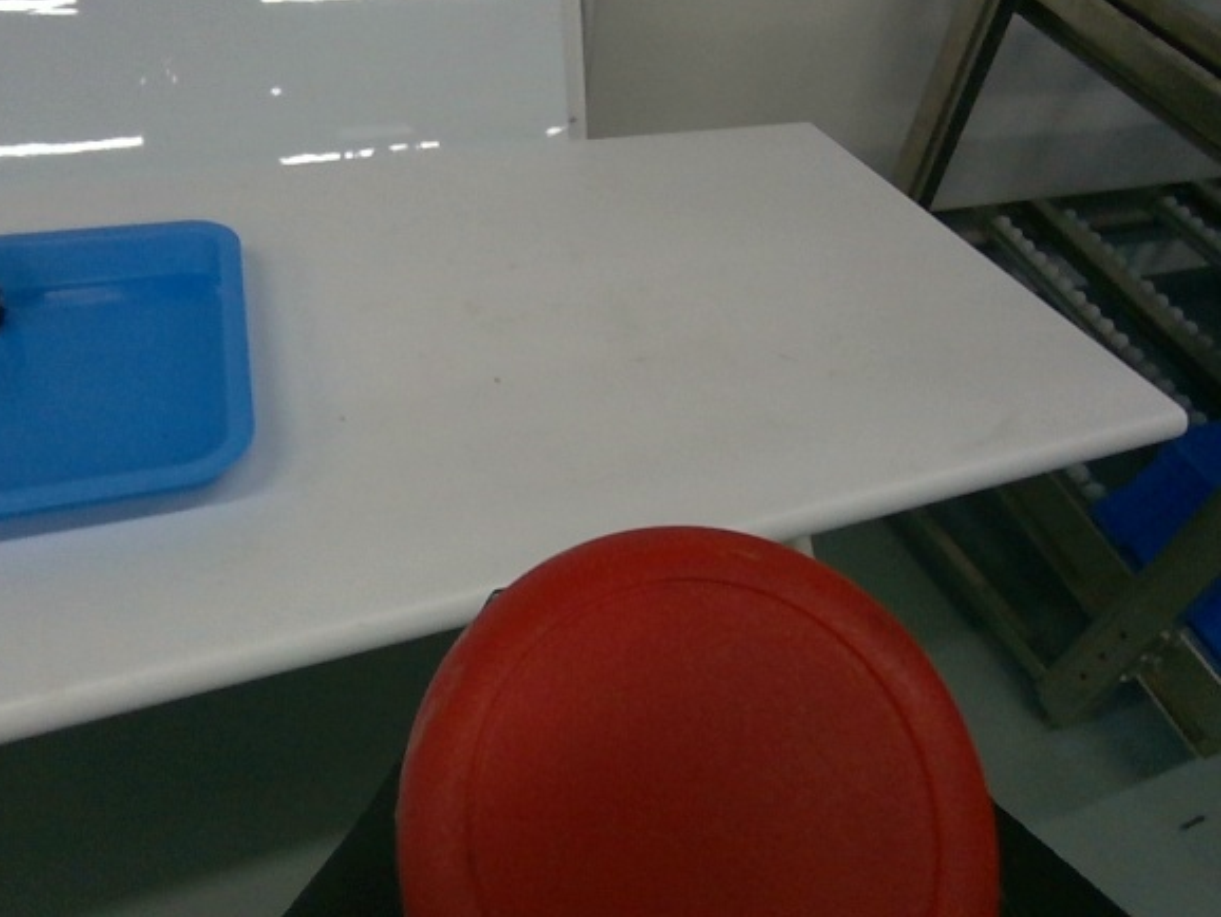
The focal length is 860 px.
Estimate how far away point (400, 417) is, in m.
0.517
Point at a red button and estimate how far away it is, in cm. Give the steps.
Position in the image: (698, 732)
Opposite edges: (415, 721), (964, 721)
Apparent span = 964 - 415 = 549 px
Real span ≈ 4.5 cm
Distance = focal length · real span / apparent span = 860 · 4.5 / 549 = 7.0 cm
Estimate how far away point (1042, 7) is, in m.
1.024
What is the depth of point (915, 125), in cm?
122.4
